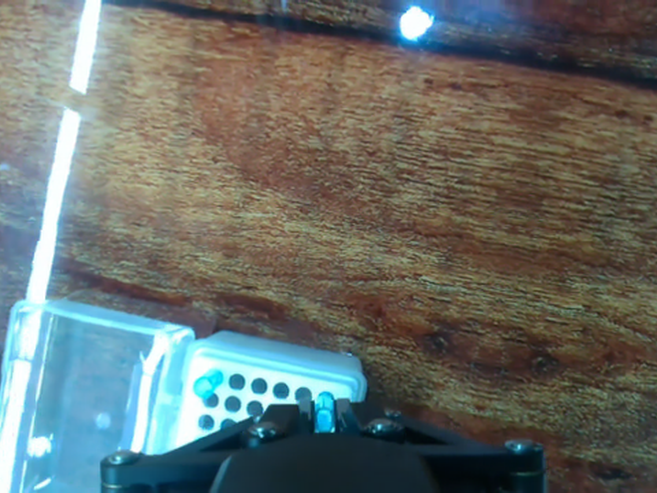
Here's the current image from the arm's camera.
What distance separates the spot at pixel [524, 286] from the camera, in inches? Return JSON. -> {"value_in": 13.3}
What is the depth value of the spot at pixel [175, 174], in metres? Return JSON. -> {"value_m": 0.347}
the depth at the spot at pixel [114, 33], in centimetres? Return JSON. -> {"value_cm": 34.7}
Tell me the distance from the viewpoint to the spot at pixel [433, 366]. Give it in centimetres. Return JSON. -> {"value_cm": 34.1}
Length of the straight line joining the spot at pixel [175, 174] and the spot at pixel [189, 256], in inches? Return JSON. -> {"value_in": 1.8}
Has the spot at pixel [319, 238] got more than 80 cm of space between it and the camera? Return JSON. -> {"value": false}
